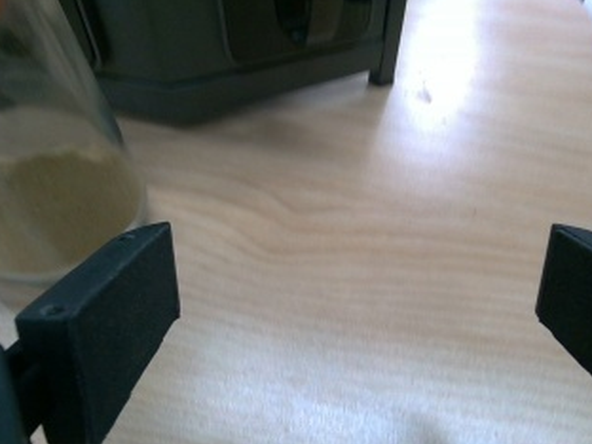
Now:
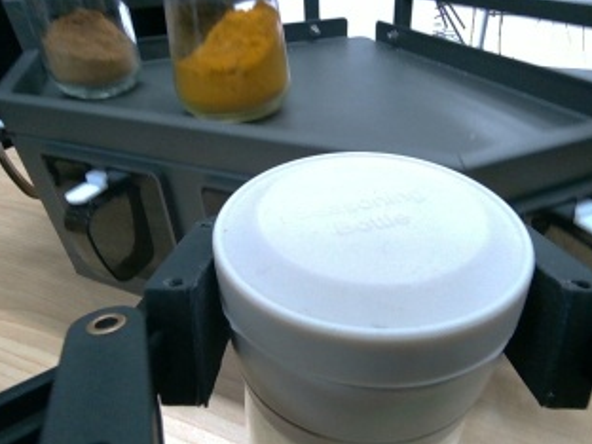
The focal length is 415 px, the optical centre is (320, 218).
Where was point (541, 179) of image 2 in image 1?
out of view
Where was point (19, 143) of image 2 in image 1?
out of view
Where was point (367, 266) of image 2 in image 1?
out of view
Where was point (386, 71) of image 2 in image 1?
out of view
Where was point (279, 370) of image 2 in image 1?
out of view
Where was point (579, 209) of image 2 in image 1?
out of view
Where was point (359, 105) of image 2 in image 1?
out of view
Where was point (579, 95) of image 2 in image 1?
out of view
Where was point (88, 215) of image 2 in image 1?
out of view
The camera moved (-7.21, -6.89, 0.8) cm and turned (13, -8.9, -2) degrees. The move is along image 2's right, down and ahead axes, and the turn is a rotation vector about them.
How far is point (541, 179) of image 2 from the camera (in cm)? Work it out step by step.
Same point in image 1: out of view, so can't triangulate
Depth by eye ≈ 13.6 cm
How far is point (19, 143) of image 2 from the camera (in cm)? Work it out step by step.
Same point in image 1: out of view, so can't triangulate
Depth by eye ≈ 19.8 cm
